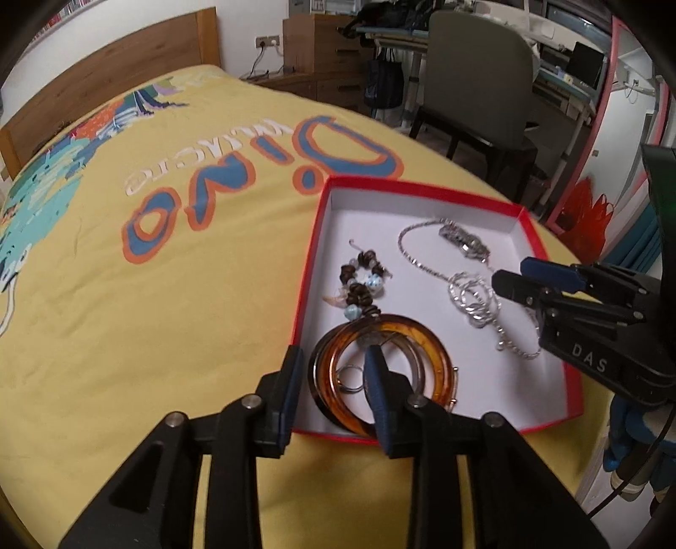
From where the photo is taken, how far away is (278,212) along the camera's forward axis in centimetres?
23.9

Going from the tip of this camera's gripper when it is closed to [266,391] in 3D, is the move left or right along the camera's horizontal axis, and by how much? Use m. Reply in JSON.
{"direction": "left", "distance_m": 0.025}

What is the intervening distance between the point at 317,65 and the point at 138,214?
1.49 m

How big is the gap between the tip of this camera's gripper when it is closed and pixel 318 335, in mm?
43

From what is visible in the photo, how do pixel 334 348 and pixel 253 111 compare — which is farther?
pixel 253 111

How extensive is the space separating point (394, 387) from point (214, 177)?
0.976ft

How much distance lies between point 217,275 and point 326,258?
9.2 cm

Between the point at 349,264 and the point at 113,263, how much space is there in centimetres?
24.6

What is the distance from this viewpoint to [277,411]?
0.07m

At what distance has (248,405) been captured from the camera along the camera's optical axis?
0.251 feet

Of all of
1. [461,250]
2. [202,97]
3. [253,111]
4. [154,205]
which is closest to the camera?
[461,250]

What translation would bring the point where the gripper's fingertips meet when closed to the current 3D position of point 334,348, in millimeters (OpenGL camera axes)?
(0, -3, -23)

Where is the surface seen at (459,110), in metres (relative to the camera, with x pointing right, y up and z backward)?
(0.424, 0.590, -0.657)

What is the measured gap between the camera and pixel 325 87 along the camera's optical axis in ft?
4.14

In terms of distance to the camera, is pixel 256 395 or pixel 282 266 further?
pixel 282 266

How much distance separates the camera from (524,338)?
0.17 m

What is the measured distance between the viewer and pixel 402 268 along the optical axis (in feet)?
0.68

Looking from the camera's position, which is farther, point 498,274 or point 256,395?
point 498,274

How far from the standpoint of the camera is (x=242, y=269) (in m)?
0.20

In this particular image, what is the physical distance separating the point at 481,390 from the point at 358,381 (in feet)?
0.29

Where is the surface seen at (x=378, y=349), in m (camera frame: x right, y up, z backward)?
(0.021, -0.030, -0.119)

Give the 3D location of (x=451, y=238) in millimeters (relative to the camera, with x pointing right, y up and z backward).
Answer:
(111, 43, -226)

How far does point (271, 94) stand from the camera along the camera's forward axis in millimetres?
569

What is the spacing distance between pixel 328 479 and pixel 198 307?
15.2cm

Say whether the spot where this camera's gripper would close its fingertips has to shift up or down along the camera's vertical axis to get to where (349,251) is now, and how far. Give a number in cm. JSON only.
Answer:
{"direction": "up", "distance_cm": 6.2}

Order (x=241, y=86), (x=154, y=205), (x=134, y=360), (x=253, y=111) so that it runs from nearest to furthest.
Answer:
(x=134, y=360) < (x=154, y=205) < (x=253, y=111) < (x=241, y=86)

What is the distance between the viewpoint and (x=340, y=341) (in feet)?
0.51
